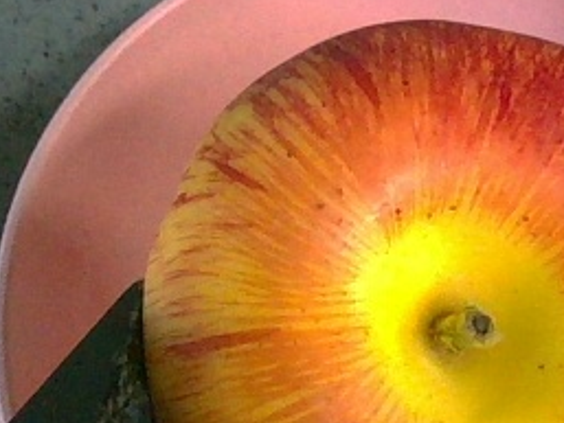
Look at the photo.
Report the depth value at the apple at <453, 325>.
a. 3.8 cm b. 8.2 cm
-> b
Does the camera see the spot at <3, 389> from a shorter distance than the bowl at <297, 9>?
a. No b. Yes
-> b
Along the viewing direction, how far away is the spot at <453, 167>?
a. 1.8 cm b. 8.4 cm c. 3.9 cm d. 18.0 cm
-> b
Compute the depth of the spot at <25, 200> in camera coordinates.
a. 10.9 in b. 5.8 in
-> b
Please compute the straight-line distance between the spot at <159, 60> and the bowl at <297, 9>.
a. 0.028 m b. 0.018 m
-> a
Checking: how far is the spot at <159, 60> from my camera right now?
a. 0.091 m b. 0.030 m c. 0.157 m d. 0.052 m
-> c
